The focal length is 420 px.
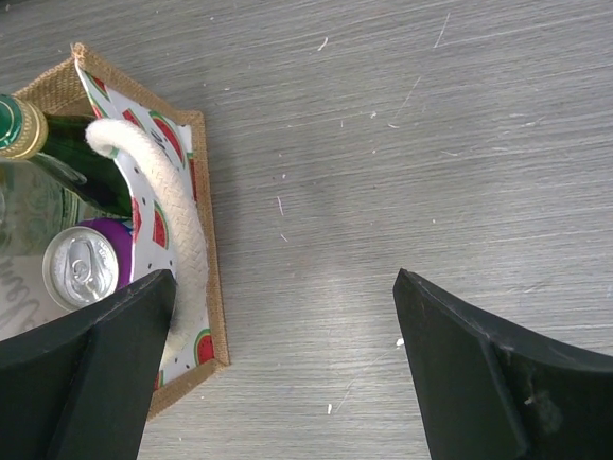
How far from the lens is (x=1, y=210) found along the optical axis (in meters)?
0.245

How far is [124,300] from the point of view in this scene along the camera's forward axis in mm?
109

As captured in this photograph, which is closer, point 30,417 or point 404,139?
point 30,417

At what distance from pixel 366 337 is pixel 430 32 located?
0.805 feet

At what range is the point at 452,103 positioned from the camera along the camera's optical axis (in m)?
0.325

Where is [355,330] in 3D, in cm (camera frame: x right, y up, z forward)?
(3.9, -8.1, 33.7)

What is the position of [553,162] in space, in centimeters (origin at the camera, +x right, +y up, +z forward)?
(18.2, 5.0, 31.3)

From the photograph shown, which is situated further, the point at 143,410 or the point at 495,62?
the point at 495,62

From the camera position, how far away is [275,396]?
0.348 metres

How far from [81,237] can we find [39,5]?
11.12 inches

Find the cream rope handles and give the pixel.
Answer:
(184, 215)

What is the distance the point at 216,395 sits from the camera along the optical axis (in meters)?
0.357

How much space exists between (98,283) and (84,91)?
0.377ft

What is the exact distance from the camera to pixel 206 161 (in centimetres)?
35.5

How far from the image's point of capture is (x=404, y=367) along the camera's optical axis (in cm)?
33.1

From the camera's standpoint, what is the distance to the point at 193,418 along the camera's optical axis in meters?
0.361

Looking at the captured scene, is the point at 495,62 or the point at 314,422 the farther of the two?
the point at 314,422

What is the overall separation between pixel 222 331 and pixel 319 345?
0.084 metres
